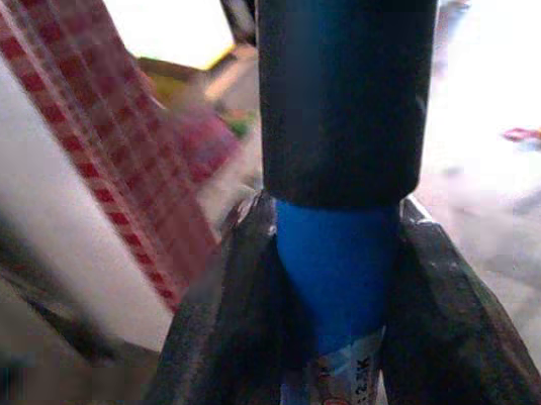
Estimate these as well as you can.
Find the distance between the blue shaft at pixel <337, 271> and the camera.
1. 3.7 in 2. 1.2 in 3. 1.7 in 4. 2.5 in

4

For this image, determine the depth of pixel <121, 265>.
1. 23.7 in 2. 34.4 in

2

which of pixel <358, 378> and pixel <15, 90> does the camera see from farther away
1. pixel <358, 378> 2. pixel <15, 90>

2

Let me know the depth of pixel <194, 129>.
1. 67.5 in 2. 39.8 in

2

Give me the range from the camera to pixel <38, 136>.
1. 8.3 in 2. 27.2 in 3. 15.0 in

2

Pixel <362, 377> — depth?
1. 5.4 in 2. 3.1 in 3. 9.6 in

2

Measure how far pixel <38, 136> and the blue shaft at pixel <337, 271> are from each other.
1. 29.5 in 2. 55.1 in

1

